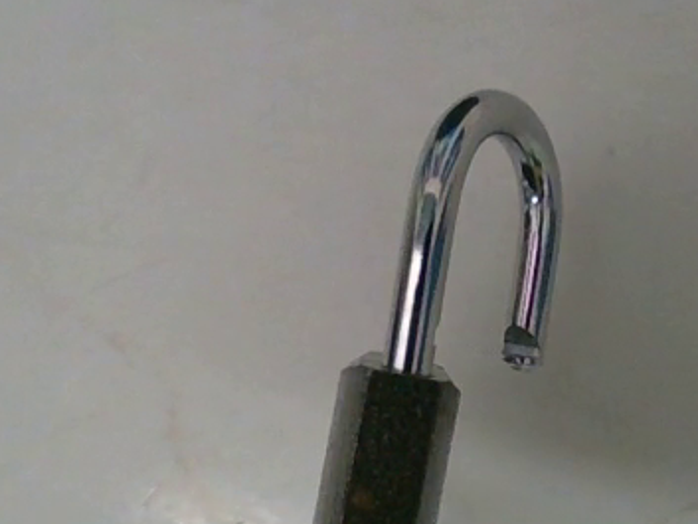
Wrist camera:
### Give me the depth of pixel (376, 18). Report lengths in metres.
roughly 0.127m

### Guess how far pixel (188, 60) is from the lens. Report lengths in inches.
roughly 5.5in

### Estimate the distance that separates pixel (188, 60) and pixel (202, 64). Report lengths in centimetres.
roughly 0.3cm

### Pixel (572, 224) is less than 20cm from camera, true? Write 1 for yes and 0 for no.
1

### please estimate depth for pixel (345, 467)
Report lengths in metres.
roughly 0.075m

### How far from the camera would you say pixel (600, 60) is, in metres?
roughly 0.116m

